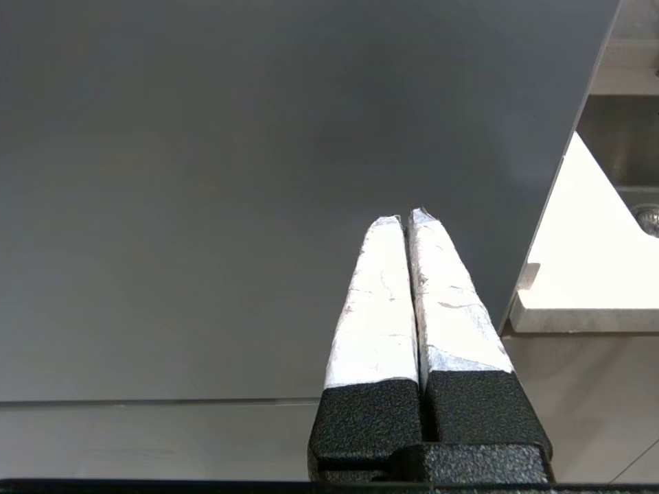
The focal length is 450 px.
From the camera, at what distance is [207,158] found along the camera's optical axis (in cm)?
21.0

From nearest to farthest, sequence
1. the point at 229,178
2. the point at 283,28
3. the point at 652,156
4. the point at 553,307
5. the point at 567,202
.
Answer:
the point at 283,28 → the point at 229,178 → the point at 553,307 → the point at 567,202 → the point at 652,156

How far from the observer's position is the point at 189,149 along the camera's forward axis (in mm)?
209

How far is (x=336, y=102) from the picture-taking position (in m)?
0.188

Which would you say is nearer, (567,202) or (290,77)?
(290,77)

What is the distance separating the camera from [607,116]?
2.538ft

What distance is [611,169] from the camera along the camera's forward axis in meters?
0.844

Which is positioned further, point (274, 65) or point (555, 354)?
point (555, 354)

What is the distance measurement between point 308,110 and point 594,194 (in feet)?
1.629

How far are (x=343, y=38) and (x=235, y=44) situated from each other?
0.042 meters

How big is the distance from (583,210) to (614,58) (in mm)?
454

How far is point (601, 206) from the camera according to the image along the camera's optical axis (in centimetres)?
52.8

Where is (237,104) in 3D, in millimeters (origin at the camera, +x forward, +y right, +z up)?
(192, -38, 60)

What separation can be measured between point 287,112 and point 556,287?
14.49 inches

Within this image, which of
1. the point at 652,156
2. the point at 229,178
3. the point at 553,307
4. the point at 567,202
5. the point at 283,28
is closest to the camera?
the point at 283,28

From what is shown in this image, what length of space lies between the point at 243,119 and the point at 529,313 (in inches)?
13.42

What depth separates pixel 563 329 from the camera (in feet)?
1.410

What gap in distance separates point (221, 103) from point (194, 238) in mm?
80

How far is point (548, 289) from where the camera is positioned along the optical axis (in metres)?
0.439

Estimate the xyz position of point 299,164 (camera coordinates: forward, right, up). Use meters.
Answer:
(0.208, -0.013, 0.038)

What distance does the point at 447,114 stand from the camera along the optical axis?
0.618ft

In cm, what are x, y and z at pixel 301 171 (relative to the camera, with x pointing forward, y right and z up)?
(21.0, -1.2, 3.5)

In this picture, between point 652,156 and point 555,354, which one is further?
point 652,156
